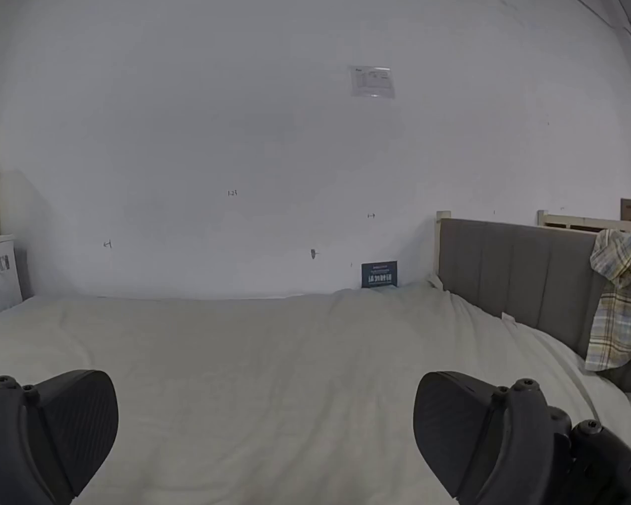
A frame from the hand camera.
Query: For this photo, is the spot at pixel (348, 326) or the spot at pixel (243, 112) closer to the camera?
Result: The spot at pixel (348, 326)
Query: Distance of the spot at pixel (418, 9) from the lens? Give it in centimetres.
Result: 113.6cm
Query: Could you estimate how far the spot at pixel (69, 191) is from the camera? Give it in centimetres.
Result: 101.7cm
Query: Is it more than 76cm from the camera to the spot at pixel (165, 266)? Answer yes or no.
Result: Yes
